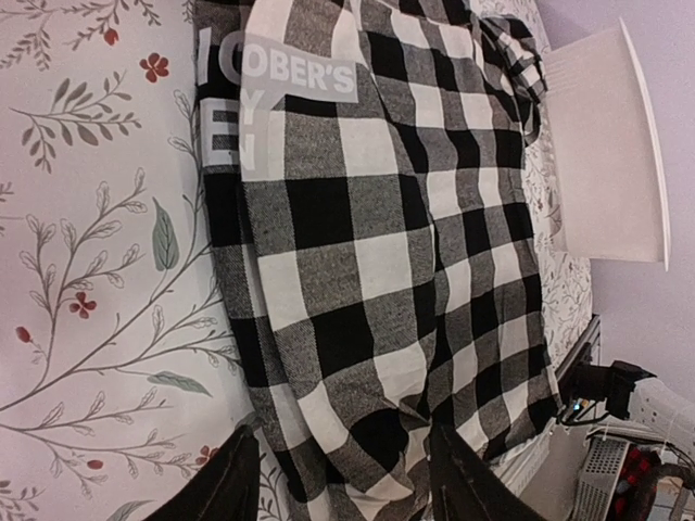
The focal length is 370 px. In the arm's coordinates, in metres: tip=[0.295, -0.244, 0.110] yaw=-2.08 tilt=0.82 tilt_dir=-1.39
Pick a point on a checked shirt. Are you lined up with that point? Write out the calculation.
Checked shirt: pixel (358, 217)
Where the gripper would land if it went straight down: (211, 363)
Error right in the picture ~ 0.078 m
Error up in the picture ~ 0.078 m
Picture right, in the arm's axes = (cos(yaw), sin(yaw)) = (cos(-2.08), sin(-2.08)) = (-0.487, -0.873)
Picture up, in the arm's axes = (-sin(yaw), cos(yaw)) = (0.873, -0.487)
Move = error right * picture right + error up * picture up = 0.078 * (-0.487, -0.873) + 0.078 * (0.873, -0.487) = (0.030, -0.106) m
New position = tip + move = (0.295, -0.244) + (0.030, -0.106) = (0.325, -0.350) m
Length of the move = sqrt(0.030**2 + (-0.106)**2) = 0.110 m
Lined up (within 0.02 m)? 0.110 >= 0.02, so no
